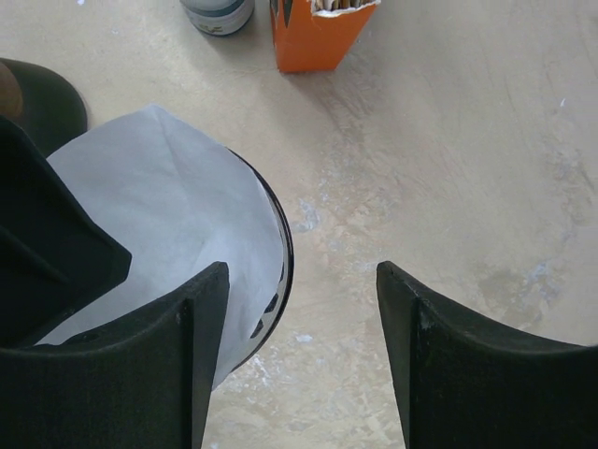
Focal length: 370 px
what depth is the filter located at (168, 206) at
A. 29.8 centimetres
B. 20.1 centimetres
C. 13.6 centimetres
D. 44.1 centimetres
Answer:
C.
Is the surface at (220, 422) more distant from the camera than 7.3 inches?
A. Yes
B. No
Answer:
A.
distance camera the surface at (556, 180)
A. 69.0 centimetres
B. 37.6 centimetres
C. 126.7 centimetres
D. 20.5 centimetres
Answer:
B.
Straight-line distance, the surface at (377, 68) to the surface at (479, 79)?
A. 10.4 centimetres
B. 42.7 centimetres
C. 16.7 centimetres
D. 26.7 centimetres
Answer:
A.
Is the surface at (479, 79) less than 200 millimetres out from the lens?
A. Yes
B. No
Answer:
B.
